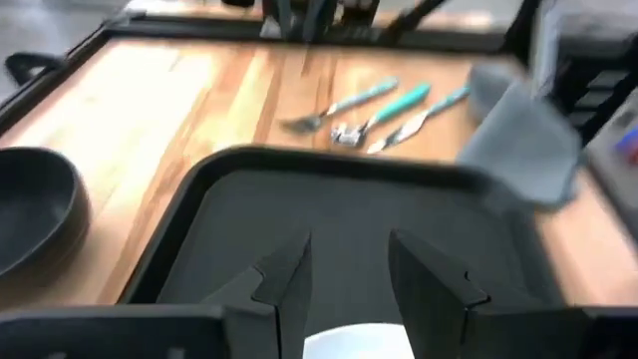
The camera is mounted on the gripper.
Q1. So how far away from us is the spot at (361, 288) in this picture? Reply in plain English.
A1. Depth: 32.4 cm.

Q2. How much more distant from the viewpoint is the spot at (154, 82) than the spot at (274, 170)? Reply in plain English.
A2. That's about 16.2 cm.

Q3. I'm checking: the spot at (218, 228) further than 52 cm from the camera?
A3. no

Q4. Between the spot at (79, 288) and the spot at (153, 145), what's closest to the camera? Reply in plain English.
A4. Pretty sure it's the spot at (79, 288).

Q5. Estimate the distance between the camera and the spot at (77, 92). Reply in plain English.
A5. 56.1 cm or so.

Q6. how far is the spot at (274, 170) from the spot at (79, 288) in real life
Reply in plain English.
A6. That's roughly 24.4 cm.

